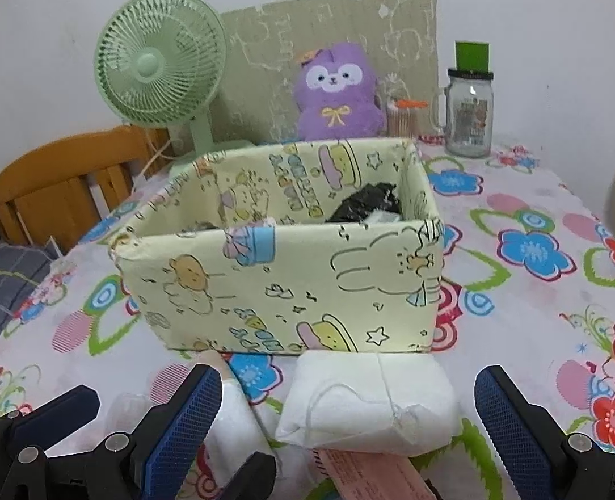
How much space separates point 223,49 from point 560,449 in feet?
1.714

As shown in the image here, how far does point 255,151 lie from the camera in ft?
0.992

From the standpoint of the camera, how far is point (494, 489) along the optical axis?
0.126 meters

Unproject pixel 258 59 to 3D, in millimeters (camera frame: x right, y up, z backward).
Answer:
(-102, 363, -595)

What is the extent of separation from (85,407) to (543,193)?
0.503m

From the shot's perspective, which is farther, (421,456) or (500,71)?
(500,71)

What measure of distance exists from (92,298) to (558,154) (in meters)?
0.829

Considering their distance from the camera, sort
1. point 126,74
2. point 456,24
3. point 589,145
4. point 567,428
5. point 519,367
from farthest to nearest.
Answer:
point 589,145 > point 456,24 > point 126,74 > point 519,367 > point 567,428

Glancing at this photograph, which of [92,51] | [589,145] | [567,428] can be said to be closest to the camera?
[567,428]

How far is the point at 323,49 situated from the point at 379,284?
20.83 inches

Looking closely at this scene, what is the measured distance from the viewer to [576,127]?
0.532 metres

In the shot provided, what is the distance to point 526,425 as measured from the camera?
6.8 centimetres

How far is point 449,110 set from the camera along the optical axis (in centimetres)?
47.6

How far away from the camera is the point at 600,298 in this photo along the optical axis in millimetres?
213

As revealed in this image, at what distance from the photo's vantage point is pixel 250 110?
2.147 feet

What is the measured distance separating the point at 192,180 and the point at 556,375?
0.317 meters

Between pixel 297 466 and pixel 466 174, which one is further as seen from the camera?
pixel 466 174

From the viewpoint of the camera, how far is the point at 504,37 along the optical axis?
481 millimetres

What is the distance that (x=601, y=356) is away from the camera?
0.558ft

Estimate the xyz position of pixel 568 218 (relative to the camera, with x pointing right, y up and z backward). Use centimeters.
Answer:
(29.7, 4.3, -32.0)

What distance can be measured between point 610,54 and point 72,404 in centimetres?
90.6

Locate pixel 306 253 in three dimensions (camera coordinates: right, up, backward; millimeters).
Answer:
(0, -2, -171)

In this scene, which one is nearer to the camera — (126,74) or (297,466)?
(297,466)
